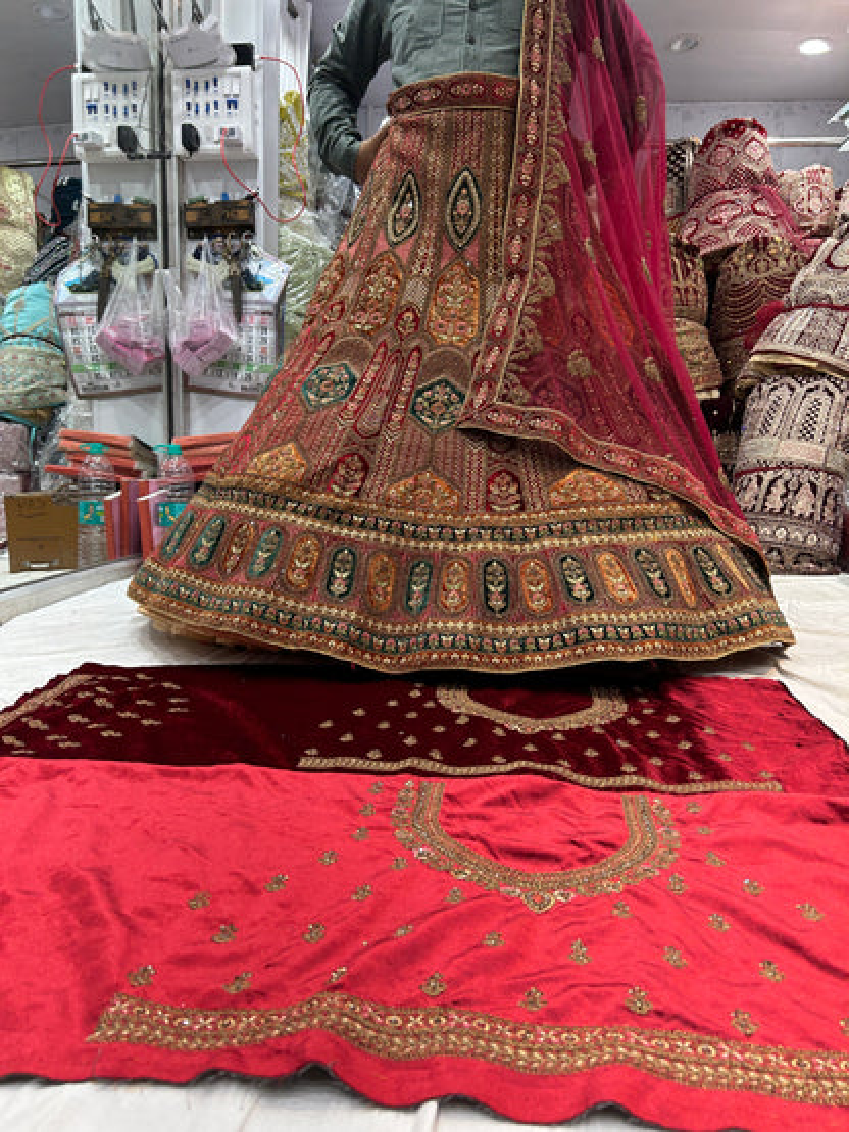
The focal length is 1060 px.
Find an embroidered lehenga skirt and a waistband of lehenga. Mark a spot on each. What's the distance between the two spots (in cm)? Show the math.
Embroidered lehenga skirt: pixel (431, 488), depth ≈ 212.6 cm
Waistband of lehenga: pixel (456, 94), depth ≈ 232.3 cm
Offset in the image plane ≈ 88.2 cm
Depth offset = 232.3 - 212.6 = 19.7 cm
Straight-line distance = √(offset in the image plane² + depth offset²) = √(88.2² + 19.7²) = 90.4 cm
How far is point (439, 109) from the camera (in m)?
2.33
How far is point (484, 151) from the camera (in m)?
2.32
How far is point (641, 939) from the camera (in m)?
1.27
